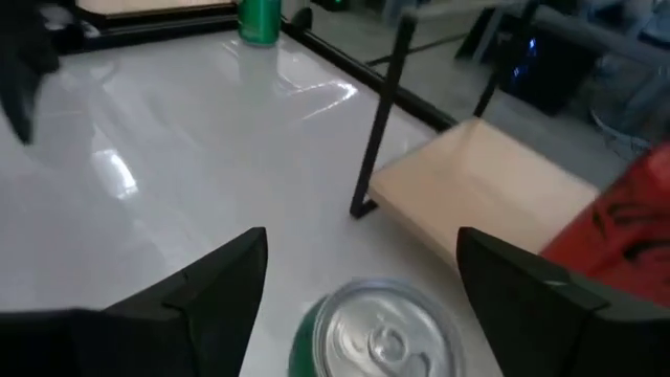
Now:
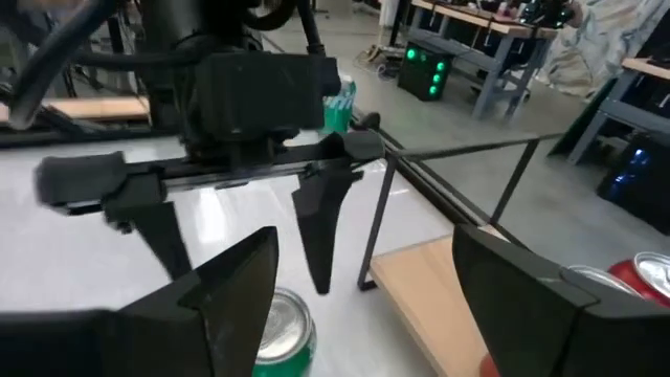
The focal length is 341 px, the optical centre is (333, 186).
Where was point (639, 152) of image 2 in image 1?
[531, 42]
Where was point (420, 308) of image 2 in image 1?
[440, 221]
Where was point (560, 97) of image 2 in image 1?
out of view
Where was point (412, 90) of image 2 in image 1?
[316, 0]
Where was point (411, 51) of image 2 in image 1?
out of view
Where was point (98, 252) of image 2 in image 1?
out of view
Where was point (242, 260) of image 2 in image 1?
on the gripper
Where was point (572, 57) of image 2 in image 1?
out of view
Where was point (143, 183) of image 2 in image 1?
out of view
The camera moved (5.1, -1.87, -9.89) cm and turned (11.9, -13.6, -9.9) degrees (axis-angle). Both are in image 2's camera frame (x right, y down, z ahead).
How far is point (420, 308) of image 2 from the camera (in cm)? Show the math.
In image 1: (440, 221)
Lens distortion: small
Corrected for the turn = (440, 221) rotated by (-11.9, 13.6, 9.9) degrees = (531, 333)
Parallax in x = 531 - 420 = 111 px
Pixels from centre = 531 - 333 = 198 px
Depth = (focal length * move right - pixels from centre * move ahead) / parallax = (341 * 5.1 - 198 * (-9.89)) / 111 = (1739.1 - (-1958.22)) / 111 = 3697.32 / 111 = 33.3 cm
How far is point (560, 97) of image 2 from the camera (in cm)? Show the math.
In image 1: out of view, so can't triangulate
Estimated depth ≈ 395.1 cm
